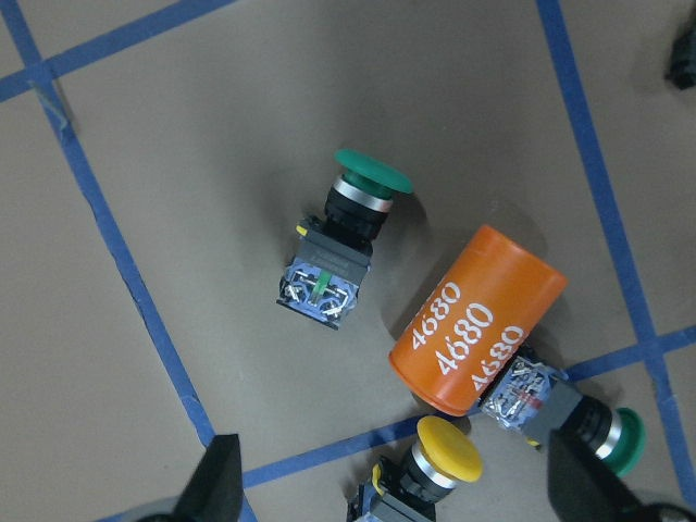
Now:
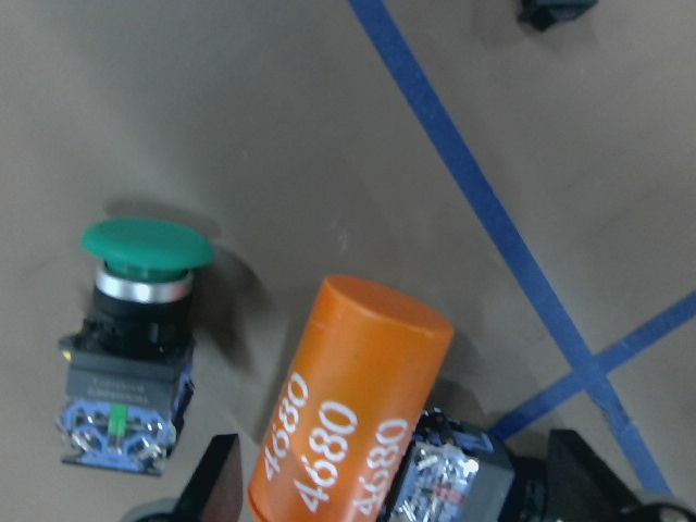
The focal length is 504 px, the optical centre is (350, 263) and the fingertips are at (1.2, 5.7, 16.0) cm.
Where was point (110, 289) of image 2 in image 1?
[346, 192]
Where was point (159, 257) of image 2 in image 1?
[384, 177]
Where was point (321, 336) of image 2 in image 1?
[477, 259]
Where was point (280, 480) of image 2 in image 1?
[424, 349]
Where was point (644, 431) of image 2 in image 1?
[680, 405]
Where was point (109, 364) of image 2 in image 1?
[330, 244]
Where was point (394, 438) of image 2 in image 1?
[512, 340]
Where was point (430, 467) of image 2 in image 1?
[522, 375]
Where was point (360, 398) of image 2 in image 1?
[498, 305]
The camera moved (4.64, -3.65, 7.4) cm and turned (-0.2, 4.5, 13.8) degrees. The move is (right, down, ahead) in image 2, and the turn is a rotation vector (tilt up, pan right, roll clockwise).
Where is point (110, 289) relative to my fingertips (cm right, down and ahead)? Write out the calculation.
In image 1: (346, 192)
Lens distortion: small
Corrected for the turn = (346, 192) rotated by (0.2, -4.5, -13.8) degrees = (290, 198)
Disparity in x = 290 - 110 = 180 px
Pixels from centre = 290 - 350 = -60 px
Depth = (focal length · move right - pixels from centre · move ahead) / disparity = (504 · 4.64 - (-60) · 7.4) / 180 = (2338.56 - (-444)) / 180 = 2782.56 / 180 = 15.5 cm
Right of the camera = (x - centre x) · depth / focal length = (110 - 350) · 15.5 / 504 = -7.4 cm
Down from the camera = (y - centre y) · depth / focal length = (289 - 263) · 15.5 / 504 = 0.8 cm
From the fingertips = (right, down, depth) - fingertips = (-7.4, 0.8, 15.5) - (1.2, 5.7, 16.0) = (-8.6, -4.9, -0.5) cm
Between the fingers? no
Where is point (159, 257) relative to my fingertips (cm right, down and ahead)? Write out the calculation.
In image 1: (384, 177)
Lens distortion: small
Corrected for the turn = (384, 177) rotated by (0.2, -4.5, -13.8) degrees = (323, 174)
Disparity in x = 323 - 159 = 164 px
Pixels from centre = 323 - 350 = -27 px
Depth = (focal length · move right - pixels from centre · move ahead) / disparity = (504 · 4.64 - (-27) · 7.4) / 164 = (2338.56 - (-199.8)) / 164 = 2538.36 / 164 = 15.5 cm
Right of the camera = (x - centre x) · depth / focal length = (159 - 350) · 15.5 / 504 = -5.9 cm
Down from the camera = (y - centre y) · depth / focal length = (257 - 263) · 15.5 / 504 = -0.2 cm
From the fingertips = (right, down, depth) - fingertips = (-5.9, -0.2, 15.5) - (1.2, 5.7, 16.0) = (-7.1, -5.9, -0.5) cm
Between the fingers? no
